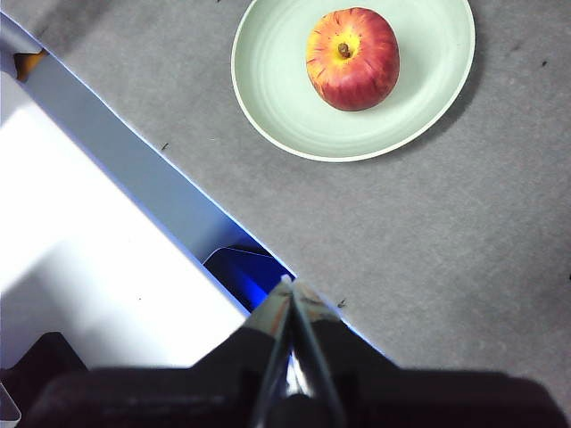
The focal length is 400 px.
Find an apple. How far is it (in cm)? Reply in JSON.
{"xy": [351, 53], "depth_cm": 29.2}
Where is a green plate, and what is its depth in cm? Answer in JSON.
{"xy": [280, 102], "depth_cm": 36.3}
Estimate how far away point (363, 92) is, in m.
0.297
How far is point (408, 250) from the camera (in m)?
0.313
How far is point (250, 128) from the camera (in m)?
0.371
